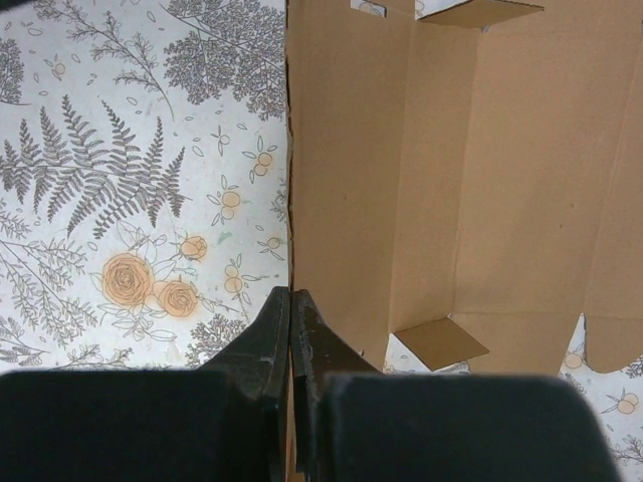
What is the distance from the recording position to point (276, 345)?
3.69 inches

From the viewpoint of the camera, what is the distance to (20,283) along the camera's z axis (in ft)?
1.028

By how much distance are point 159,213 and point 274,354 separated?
24.7cm

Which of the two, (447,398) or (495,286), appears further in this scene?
(495,286)

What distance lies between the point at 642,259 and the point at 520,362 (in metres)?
0.103

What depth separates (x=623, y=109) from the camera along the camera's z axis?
28.4cm

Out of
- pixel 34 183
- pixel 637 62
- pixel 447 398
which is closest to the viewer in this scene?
pixel 447 398

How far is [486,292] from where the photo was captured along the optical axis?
29.9cm

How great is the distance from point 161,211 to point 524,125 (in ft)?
0.823

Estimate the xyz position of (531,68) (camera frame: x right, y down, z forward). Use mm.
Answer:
(131, -108, 279)

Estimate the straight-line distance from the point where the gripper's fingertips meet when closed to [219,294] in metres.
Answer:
0.174

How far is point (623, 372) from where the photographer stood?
305 mm

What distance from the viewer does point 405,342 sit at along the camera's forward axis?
11.00 inches

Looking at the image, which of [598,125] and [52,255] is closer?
[598,125]

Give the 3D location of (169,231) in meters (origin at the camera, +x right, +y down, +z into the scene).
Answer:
(-0.110, -0.007, 0.307)

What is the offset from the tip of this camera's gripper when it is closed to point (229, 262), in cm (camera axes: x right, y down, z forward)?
(-5.6, -0.5, 15.9)

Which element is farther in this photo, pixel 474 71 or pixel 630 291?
pixel 630 291

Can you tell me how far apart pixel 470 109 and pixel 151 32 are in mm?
222

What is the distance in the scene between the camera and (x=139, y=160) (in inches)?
11.95

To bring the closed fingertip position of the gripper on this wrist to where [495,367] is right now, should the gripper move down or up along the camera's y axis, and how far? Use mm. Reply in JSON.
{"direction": "down", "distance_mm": 67}

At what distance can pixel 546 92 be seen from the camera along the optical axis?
11.08 inches

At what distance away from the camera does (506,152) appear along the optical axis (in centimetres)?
28.6

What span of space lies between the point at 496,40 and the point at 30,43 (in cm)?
31.9

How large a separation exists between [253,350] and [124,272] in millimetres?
257

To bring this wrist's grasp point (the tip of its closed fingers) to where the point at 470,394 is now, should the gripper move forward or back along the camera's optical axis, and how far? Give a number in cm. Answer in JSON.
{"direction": "back", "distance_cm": 11.5}

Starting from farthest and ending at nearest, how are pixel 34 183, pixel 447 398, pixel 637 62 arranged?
pixel 34 183 → pixel 637 62 → pixel 447 398

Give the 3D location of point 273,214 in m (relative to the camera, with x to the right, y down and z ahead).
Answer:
(-0.034, -0.019, 0.305)
